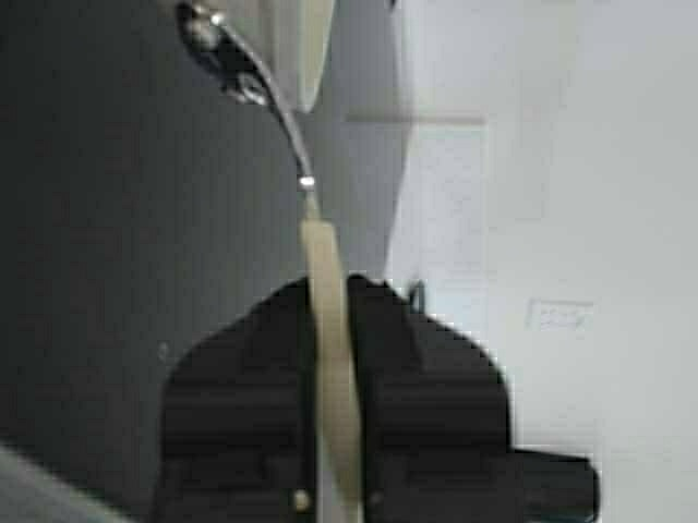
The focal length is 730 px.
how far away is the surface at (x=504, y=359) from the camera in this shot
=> 139 centimetres.
